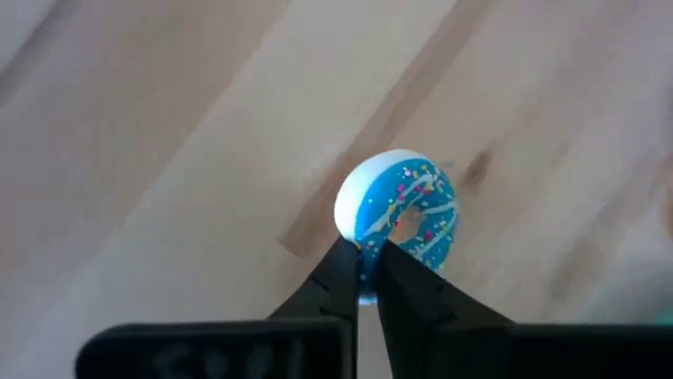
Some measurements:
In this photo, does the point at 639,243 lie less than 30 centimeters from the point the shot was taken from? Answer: Yes.
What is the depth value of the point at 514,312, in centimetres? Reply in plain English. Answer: The depth is 17.5 centimeters.
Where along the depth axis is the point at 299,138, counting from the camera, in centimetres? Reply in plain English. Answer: 13.4 centimeters.
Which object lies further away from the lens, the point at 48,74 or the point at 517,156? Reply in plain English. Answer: It would be the point at 517,156.
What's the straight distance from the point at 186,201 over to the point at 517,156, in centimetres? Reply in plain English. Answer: Estimated: 15.3 centimeters.
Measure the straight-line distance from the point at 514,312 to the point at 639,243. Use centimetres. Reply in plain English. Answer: About 9.3 centimeters, straight-line.
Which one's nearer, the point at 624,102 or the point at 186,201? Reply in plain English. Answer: The point at 186,201 is closest.
